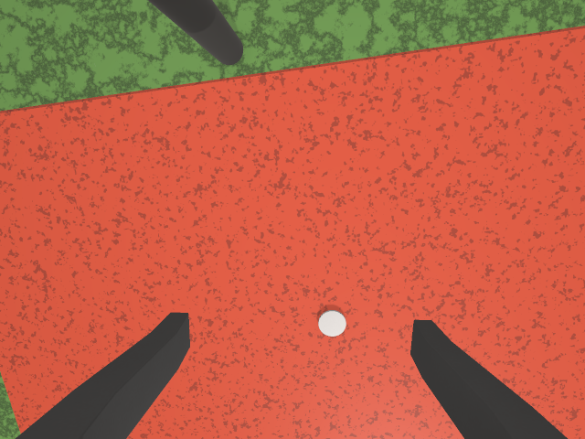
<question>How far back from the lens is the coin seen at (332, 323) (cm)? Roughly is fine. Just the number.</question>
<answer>30</answer>
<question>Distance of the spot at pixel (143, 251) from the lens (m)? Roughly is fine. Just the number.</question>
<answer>0.29</answer>
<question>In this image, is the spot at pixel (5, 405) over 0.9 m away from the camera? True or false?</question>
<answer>true</answer>
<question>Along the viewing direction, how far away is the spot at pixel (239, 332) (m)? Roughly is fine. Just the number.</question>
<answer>0.31</answer>
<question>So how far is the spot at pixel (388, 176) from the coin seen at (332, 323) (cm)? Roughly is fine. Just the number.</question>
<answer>12</answer>
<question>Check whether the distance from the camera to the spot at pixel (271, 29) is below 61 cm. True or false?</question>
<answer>false</answer>
